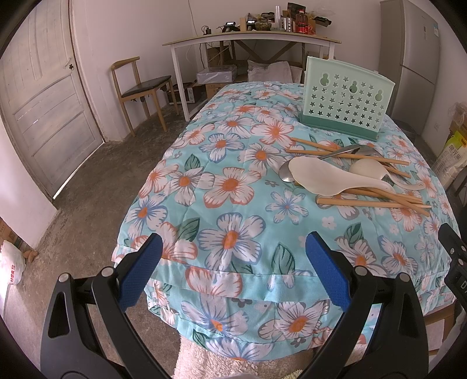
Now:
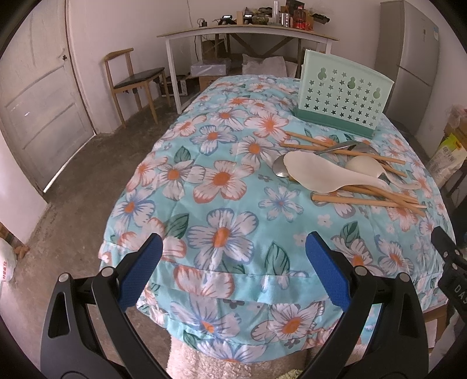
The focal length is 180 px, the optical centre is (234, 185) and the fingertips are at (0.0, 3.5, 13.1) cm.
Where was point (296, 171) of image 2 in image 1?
[300, 175]
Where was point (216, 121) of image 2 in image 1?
[224, 129]
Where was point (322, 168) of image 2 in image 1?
[326, 172]
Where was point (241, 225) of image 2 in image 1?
[249, 228]
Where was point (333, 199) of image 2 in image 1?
[337, 202]
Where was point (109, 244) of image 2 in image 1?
[122, 247]
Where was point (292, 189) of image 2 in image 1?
[297, 194]
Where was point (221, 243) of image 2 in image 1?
[231, 245]
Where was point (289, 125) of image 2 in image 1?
[294, 131]
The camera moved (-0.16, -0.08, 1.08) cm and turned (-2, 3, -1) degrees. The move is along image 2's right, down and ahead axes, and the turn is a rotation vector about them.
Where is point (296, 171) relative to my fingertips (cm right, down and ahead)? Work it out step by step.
In image 1: (300, 175)
Lens distortion: small
Without the rotation = (300, 175) rotated by (2, -3, 1) degrees = (290, 170)
Disparity in x = 290 − 296 = -6 px, too small to triangulate
Estimated depth ≈ 19.2 cm
Right of the camera ≈ 6.8 cm
Down from the camera ≈ -1.6 cm
From the fingertips = (right, down, depth) − fingertips = (6.8, -1.6, 19.2) − (0.0, 3.5, 13.1) = (6.8, -5.1, 6.1) cm
Would the fingertips close on that exact spot? no
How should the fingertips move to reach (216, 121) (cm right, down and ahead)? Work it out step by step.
In image 1: (224, 129)
Lens distortion: small
Without the rotation = (224, 129) rotated by (2, -3, 1) degrees = (215, 122)
Disparity in x = 215 − 216 = -1 px, too small to triangulate
Estimated depth ≈ 28.2 cm
Right of the camera ≈ -3.1 cm
Down from the camera ≈ -10.6 cm
From the fingertips = (right, down, depth) − fingertips = (-3.1, -10.6, 28.2) − (0.0, 3.5, 13.1) = (-3.1, -14.1, 15.1) cm
Would the fingertips close on that exact spot? no
